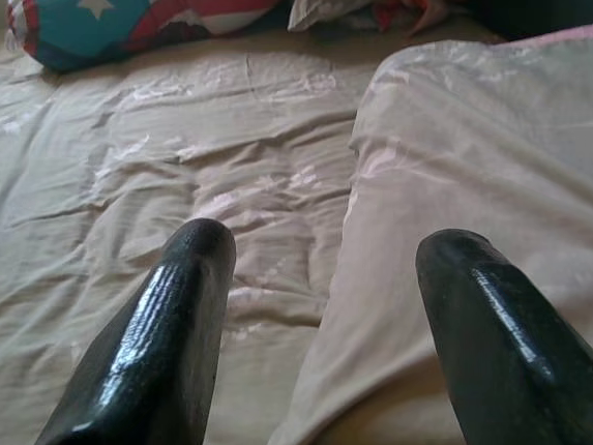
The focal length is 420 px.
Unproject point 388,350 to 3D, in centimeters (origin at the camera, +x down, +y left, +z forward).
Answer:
(8.1, -5.8, 26.4)

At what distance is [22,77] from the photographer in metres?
0.953

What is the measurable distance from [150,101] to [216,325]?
31.31 inches

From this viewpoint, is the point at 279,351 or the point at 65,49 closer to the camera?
the point at 279,351

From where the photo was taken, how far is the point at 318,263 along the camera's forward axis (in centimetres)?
48.0

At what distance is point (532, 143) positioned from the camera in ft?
1.287

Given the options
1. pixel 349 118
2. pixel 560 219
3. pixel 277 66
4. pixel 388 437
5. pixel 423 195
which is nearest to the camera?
pixel 388 437

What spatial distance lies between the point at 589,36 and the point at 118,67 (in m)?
0.867

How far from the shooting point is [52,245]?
0.546m

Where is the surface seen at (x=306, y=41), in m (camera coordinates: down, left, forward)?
(-0.381, -0.022, 0.881)

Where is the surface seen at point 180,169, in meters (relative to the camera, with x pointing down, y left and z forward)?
(-0.081, 0.177, 0.637)

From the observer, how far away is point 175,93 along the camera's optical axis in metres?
0.805

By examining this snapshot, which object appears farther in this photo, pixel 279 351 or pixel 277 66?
pixel 277 66

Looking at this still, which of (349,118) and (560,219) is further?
(349,118)

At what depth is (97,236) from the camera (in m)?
0.549

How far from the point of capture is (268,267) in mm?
478

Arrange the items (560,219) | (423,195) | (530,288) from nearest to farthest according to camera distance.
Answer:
(530,288)
(560,219)
(423,195)

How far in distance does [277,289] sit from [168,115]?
451 mm

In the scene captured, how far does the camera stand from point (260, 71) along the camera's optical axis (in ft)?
2.687

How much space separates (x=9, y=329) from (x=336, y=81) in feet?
2.037

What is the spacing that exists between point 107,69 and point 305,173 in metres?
0.601

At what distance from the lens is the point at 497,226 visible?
1.081ft

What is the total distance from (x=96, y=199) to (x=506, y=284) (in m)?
0.631
